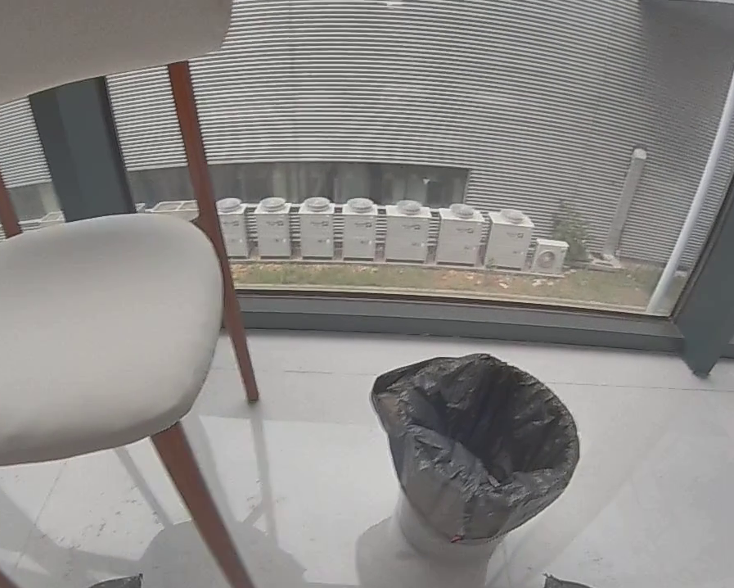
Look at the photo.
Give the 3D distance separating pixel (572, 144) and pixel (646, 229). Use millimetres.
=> 301 millimeters
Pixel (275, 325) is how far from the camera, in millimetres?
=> 1002 millimeters
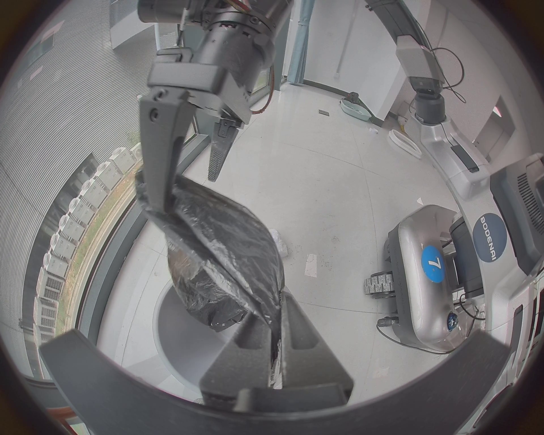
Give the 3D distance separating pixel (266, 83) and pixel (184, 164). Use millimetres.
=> 1696 millimeters
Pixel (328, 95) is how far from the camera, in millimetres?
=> 1855 millimeters
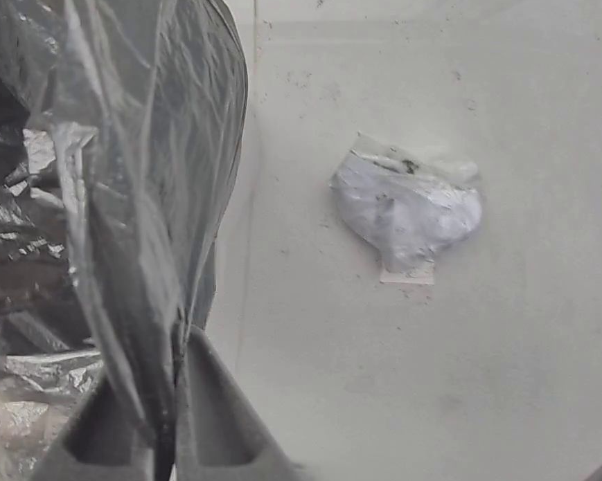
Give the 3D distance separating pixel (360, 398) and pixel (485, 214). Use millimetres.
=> 238 millimeters
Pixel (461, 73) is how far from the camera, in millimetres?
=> 307 millimeters
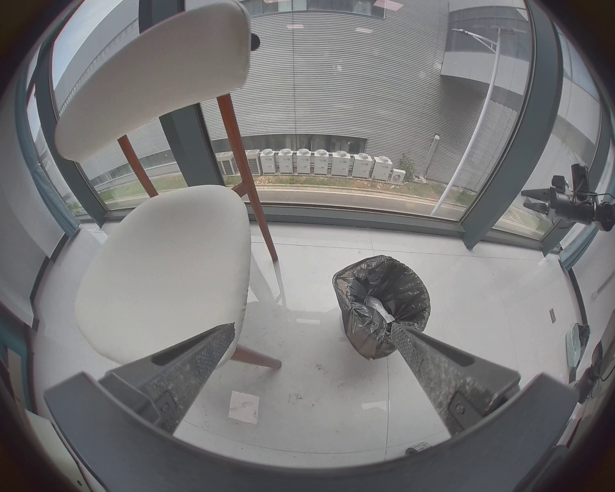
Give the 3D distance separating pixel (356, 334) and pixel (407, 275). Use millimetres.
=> 230 millimeters
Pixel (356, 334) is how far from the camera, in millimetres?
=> 329 millimeters
